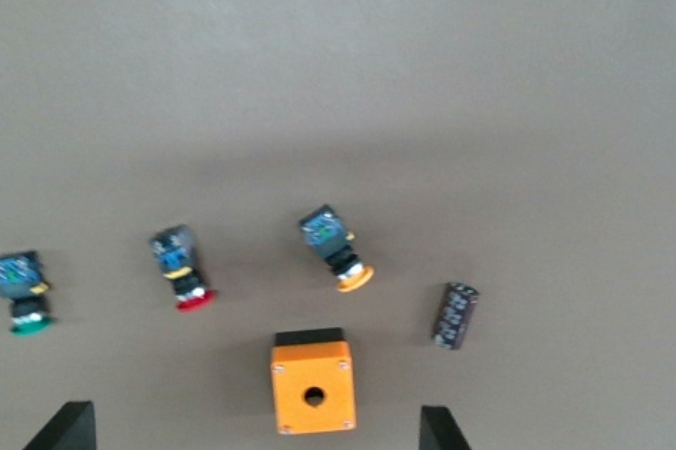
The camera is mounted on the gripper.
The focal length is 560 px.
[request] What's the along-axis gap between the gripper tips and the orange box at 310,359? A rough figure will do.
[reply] 13 in
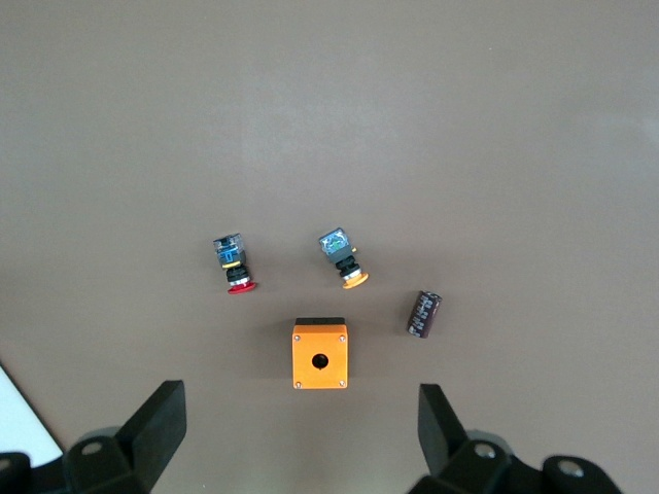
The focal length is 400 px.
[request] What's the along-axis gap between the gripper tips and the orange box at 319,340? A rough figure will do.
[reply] 14 in
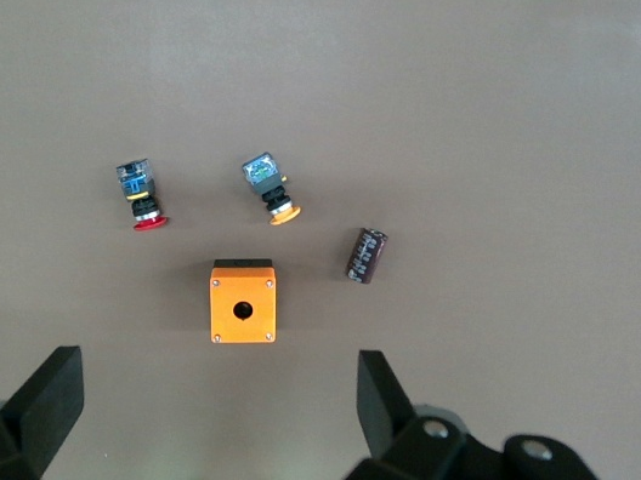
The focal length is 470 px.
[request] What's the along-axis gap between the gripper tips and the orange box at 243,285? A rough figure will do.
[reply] 14 in
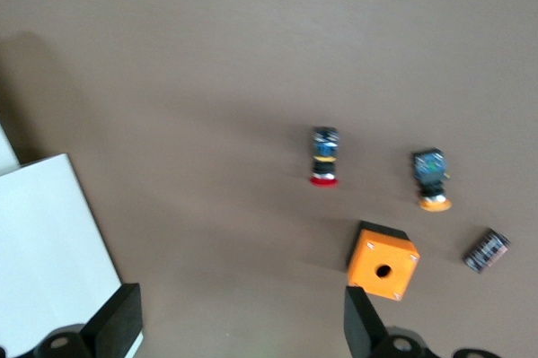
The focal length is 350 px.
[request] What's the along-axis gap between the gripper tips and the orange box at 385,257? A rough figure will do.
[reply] 11 in
